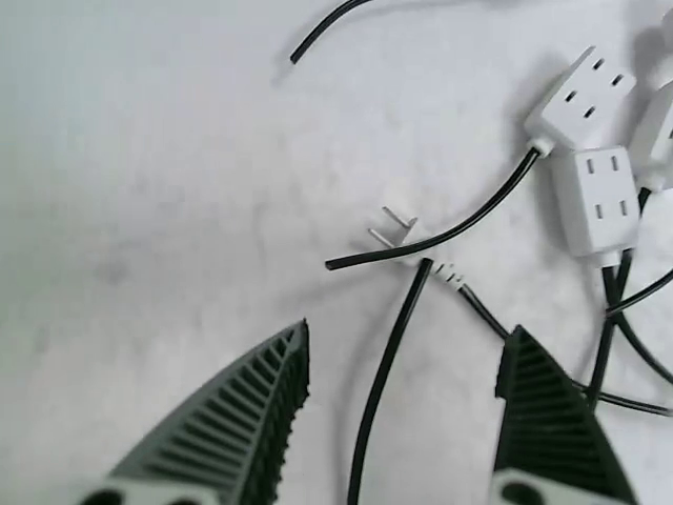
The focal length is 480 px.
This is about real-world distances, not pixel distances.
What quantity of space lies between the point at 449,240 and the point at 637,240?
0.282ft

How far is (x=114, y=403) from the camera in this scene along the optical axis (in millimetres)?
202

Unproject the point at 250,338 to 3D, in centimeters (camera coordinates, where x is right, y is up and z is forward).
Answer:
(-3.3, -3.9, 20.7)

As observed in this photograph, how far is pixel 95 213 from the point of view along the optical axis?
21.0 cm

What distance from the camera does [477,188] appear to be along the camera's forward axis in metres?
0.22

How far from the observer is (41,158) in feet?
0.69

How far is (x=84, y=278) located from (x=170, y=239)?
0.04 metres

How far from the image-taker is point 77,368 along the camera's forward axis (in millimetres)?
203

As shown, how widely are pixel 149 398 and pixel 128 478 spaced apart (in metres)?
0.13

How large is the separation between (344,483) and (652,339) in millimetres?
153

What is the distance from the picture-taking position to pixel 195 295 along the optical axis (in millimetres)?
208

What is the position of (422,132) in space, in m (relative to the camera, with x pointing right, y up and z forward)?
(0.044, 0.052, 0.219)

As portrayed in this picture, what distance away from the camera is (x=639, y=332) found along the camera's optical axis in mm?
219

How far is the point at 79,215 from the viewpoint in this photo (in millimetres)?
210

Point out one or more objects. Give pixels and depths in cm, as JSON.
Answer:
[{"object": "loose plug", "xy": [404, 226], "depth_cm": 21.4}]
